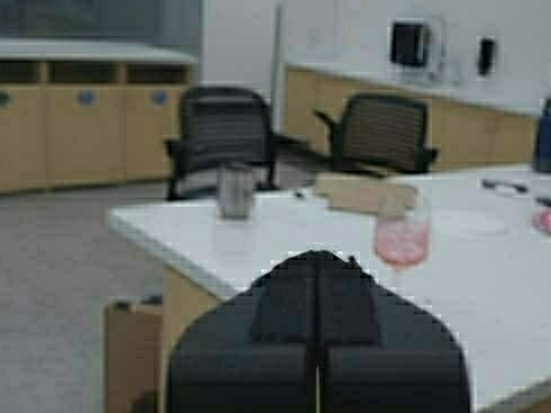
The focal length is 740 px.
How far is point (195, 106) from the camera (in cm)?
262.7
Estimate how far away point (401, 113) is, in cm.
295.8
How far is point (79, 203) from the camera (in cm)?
409.4
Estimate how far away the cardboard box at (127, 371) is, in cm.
204.2
